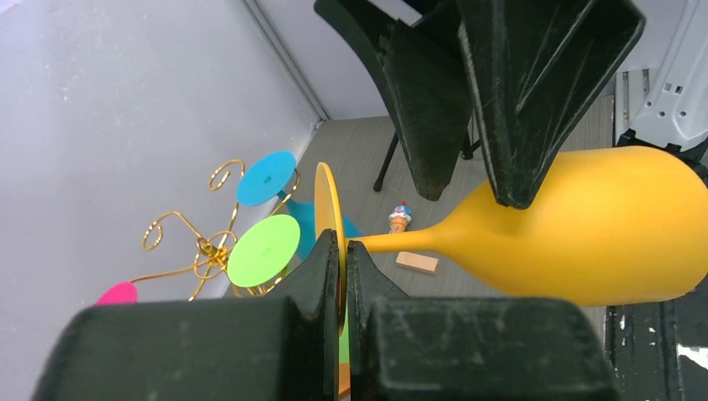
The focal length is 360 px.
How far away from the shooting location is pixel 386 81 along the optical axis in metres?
0.18

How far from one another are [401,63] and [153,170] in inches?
26.24

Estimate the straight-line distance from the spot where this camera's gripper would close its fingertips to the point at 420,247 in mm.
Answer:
38

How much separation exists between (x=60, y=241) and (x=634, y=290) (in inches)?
29.11

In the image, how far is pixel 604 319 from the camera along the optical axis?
0.47 metres

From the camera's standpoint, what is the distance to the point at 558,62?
0.434 ft

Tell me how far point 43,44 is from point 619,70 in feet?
3.33

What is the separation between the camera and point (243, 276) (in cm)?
30.3

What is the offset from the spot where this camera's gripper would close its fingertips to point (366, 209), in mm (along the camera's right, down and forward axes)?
(29, -2, 626)

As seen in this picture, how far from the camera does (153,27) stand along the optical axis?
684 mm

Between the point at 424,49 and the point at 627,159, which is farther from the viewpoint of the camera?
the point at 424,49

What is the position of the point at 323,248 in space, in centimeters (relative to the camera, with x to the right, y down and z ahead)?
(-1.0, 1.6, 12.3)

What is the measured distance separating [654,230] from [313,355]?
6.24 inches

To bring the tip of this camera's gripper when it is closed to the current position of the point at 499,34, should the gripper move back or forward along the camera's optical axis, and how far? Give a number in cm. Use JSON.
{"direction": "back", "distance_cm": 3.0}

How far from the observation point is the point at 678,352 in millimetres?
416

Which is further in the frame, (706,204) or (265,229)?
(265,229)

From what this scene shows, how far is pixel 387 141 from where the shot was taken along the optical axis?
0.88m

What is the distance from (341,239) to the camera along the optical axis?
0.13 metres

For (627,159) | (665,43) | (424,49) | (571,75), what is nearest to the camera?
(571,75)

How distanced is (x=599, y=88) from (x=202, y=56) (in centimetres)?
81.3

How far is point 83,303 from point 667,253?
768 mm

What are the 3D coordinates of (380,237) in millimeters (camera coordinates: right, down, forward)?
(12, 16, 161)

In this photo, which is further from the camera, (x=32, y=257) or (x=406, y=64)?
(x=32, y=257)

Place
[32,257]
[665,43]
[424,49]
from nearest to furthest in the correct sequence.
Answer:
[424,49]
[32,257]
[665,43]

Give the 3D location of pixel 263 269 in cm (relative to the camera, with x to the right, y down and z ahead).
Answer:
(-7.5, 5.7, 30.0)

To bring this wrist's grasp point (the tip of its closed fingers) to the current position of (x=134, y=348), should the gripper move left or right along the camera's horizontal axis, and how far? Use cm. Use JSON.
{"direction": "left", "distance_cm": 1.6}

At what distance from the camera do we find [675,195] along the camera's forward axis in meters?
0.15
